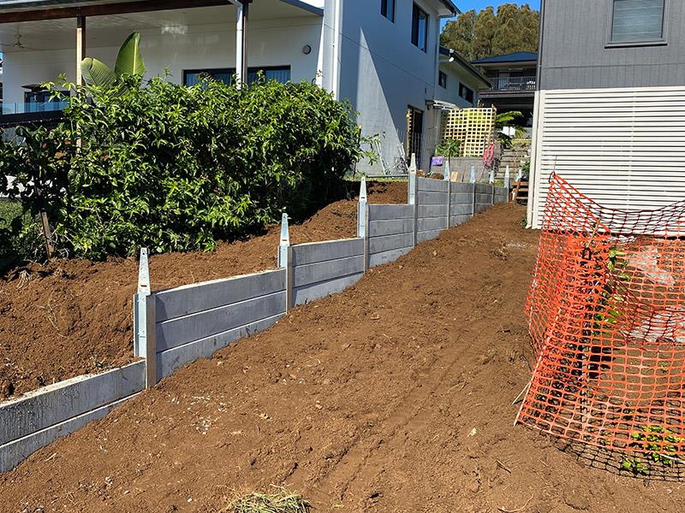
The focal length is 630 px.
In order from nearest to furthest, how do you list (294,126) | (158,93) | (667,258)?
(667,258) < (158,93) < (294,126)

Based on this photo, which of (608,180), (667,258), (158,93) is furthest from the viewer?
(608,180)

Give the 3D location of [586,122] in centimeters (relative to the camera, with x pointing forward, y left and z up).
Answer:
(1209, -465, 256)

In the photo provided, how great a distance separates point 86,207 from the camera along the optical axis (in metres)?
5.94

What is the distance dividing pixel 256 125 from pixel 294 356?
3368mm

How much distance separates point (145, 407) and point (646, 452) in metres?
3.17

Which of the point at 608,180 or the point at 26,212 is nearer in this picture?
the point at 26,212

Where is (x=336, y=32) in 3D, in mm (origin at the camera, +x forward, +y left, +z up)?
(12859, 130, 4546)

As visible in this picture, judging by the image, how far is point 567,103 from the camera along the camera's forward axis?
40.1ft

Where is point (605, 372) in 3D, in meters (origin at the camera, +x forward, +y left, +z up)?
(4.39, -1.82, -0.80)

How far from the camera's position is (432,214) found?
32.7 ft

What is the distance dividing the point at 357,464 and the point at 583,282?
87.4 inches

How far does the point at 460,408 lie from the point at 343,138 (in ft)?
17.0

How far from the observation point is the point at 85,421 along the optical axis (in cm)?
384

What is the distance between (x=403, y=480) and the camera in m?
3.56

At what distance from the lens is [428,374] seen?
16.8 feet

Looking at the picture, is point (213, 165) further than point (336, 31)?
No

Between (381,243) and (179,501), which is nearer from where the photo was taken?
(179,501)

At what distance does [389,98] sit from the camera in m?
16.3

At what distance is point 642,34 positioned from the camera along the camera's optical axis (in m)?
11.6

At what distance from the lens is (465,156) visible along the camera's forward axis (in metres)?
21.5

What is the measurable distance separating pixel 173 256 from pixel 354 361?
2229mm

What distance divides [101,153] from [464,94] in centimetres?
2384
